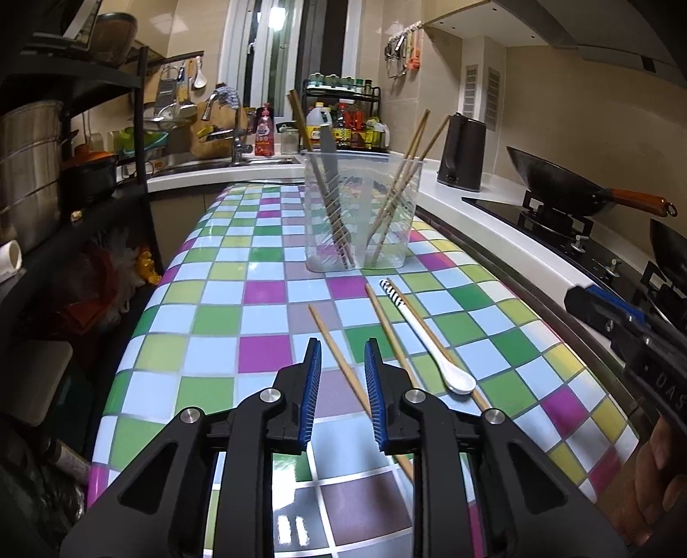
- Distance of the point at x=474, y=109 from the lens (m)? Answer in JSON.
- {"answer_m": 0.854}
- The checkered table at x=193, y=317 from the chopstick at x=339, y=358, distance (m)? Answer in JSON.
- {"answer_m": 0.158}
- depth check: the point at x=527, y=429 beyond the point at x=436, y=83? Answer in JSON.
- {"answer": false}
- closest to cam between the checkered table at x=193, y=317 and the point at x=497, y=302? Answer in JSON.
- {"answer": "checkered table at x=193, y=317"}
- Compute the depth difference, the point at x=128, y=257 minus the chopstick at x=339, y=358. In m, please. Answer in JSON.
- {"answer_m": 0.490}
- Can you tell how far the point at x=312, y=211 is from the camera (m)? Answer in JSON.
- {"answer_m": 0.310}
